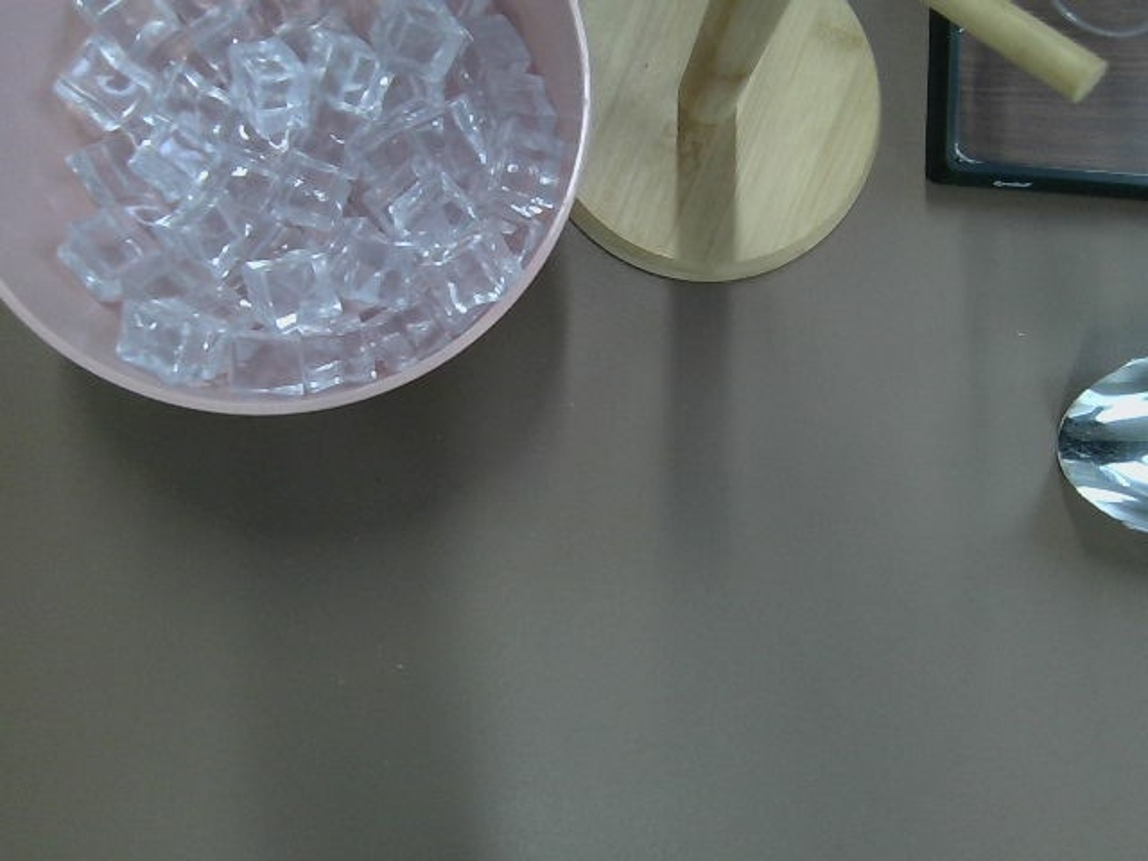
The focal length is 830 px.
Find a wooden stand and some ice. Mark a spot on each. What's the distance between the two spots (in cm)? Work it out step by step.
Wooden stand: at (739, 106), depth ≈ 35.1 cm
Ice: at (104, 246), depth ≈ 27.8 cm
Difference in the image plane ≈ 23.9 cm
Depth difference = 35.1 - 27.8 = 7.3 cm
Straight-line distance = sqrt(difference in the image plane^2 + depth difference^2) = sqrt(23.9^2 + 7.3^2) = 25.0 cm
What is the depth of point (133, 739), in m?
0.33
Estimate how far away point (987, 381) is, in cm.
36.0
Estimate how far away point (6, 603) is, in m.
0.33
